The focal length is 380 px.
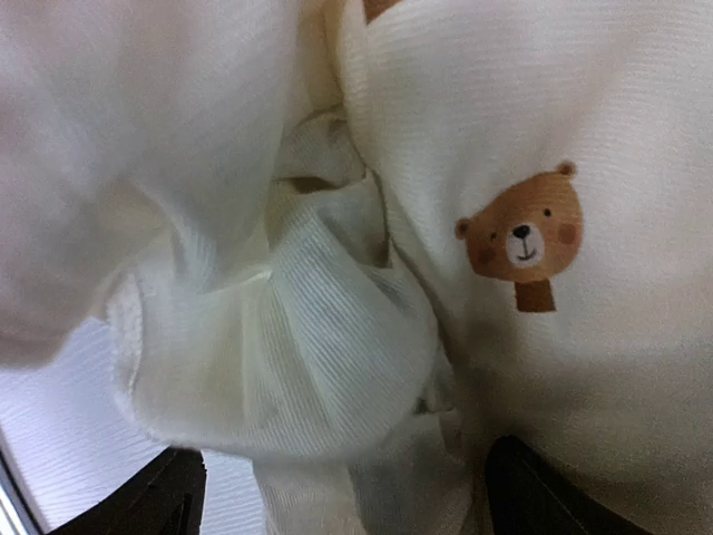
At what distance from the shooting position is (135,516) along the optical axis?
60mm

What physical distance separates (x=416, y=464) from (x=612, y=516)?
0.048 metres

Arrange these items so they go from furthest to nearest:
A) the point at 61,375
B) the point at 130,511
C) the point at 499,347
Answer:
the point at 61,375
the point at 499,347
the point at 130,511

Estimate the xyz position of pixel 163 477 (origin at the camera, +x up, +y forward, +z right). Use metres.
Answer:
(-0.050, 0.075, -0.045)

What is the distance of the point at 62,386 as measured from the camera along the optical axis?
165 millimetres

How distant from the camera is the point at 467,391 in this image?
0.298ft

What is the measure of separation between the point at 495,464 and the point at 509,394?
0.020 metres

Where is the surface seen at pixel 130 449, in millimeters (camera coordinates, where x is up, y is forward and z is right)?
(-94, 161, -113)

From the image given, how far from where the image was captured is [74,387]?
164 mm

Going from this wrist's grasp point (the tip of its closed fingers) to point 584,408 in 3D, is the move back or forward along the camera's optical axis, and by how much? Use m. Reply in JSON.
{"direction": "back", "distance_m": 0.020}

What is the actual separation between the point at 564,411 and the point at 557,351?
1.6 cm

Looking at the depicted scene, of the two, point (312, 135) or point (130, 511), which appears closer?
point (130, 511)

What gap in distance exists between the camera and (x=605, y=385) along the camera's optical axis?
7.0cm

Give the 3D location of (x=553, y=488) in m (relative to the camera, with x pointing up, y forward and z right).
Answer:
(-0.047, 0.064, 0.043)

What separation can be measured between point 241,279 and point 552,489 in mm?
87

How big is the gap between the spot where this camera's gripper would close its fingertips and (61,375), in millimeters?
173

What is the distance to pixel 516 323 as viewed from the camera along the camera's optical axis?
8.0 cm

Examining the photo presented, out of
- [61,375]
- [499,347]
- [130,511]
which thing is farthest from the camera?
[61,375]

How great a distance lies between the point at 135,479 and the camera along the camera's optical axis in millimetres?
69

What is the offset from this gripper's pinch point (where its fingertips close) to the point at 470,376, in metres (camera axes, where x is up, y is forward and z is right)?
(0.025, -0.004, 0.031)

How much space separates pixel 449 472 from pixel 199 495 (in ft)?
0.234

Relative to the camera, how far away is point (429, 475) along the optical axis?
0.085 metres

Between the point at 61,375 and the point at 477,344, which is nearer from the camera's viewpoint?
the point at 477,344

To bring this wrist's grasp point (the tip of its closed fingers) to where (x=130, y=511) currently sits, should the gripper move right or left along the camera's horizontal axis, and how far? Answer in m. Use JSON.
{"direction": "left", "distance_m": 0.045}

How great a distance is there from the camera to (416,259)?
8.7 centimetres

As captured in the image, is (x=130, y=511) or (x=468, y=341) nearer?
(x=130, y=511)

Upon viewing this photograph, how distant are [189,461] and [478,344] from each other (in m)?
0.083
